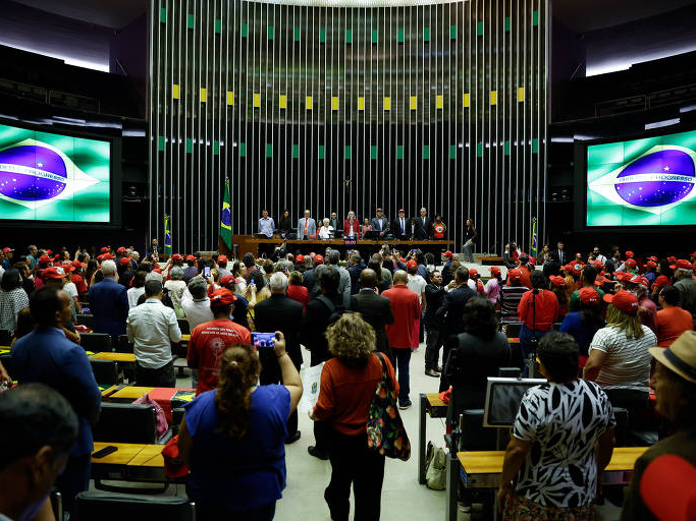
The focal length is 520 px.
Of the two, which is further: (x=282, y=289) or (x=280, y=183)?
(x=280, y=183)

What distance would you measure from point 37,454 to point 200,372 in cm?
244

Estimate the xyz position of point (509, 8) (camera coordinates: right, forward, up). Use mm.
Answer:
(5524, 17820, 8662)

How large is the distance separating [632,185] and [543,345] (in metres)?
14.3

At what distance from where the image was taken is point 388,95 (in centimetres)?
1904

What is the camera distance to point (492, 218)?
60.1 feet

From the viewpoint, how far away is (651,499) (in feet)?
3.80

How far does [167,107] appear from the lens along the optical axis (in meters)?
17.5

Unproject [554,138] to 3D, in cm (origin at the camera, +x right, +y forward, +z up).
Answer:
(682, 1715, 402)

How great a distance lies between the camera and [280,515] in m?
3.38

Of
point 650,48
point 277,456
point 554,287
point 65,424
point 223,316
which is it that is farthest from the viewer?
point 650,48

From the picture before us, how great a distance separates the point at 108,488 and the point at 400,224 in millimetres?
11770

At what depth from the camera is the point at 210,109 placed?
59.4ft

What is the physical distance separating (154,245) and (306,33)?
391 inches

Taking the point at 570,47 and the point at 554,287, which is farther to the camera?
the point at 570,47

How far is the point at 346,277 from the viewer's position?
686 cm

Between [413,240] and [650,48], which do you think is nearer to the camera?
[413,240]

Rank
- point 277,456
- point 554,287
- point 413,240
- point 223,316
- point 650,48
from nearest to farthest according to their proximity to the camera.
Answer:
point 277,456 → point 223,316 → point 554,287 → point 413,240 → point 650,48

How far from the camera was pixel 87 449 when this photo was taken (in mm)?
2516

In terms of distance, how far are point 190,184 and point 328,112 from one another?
5702mm

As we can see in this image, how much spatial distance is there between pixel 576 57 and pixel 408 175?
7.11 metres

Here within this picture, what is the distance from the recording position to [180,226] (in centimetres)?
1773

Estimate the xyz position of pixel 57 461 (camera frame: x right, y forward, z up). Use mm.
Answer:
(-607, 1069, -420)
